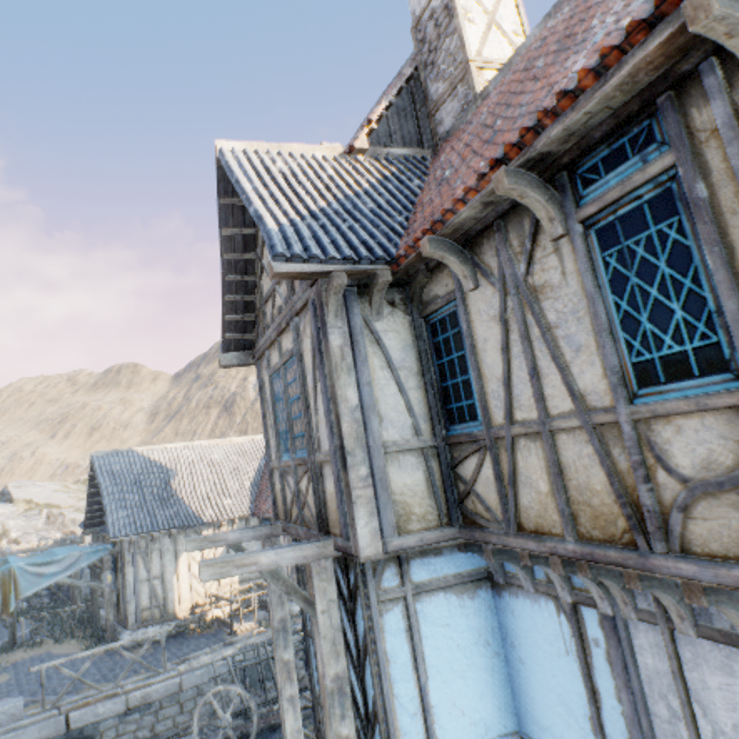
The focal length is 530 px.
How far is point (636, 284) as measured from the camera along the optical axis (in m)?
3.74

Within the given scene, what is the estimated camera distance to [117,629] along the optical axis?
17.7m

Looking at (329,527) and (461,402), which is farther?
(329,527)

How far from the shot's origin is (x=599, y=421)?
411 cm

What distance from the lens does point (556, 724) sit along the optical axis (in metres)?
5.87

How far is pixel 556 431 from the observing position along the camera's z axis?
15.0ft

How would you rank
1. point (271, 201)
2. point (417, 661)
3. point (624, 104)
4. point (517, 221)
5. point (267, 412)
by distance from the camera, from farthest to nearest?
point (267, 412) → point (271, 201) → point (417, 661) → point (517, 221) → point (624, 104)

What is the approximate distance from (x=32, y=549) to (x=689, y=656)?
987 inches

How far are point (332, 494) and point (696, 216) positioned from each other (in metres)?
4.38

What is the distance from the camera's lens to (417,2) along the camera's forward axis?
31.0 ft

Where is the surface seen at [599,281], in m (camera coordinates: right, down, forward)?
(1.60, -0.65, 4.01)

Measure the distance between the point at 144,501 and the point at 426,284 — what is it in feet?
54.0

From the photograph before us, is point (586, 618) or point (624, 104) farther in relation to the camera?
point (586, 618)

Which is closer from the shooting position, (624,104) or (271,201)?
(624,104)

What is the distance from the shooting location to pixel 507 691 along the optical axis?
6495mm

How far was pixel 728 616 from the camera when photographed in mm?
3954

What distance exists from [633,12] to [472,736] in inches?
268

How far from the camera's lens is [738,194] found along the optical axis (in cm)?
312

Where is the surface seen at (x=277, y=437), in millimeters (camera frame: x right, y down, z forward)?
(-1500, 1061, 8418)

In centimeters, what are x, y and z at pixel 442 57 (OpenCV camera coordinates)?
(119, -529, 893)

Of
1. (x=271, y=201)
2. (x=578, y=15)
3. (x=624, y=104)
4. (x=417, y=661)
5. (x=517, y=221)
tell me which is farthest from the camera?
(x=271, y=201)

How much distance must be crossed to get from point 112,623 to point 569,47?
20.0 metres

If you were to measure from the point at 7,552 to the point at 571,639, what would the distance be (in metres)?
24.2
